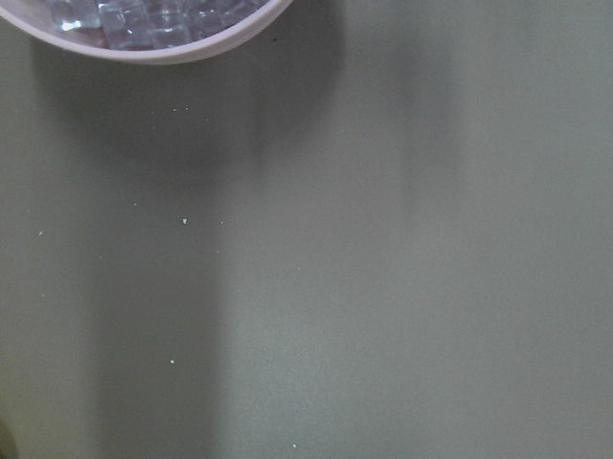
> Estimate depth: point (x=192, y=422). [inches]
12.3 in
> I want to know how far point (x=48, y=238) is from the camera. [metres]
0.299 m
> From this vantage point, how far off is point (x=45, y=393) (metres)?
0.309 m
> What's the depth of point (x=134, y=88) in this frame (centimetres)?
28.9 cm
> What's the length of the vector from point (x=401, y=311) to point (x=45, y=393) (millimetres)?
255 mm
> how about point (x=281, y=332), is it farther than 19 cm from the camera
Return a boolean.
true
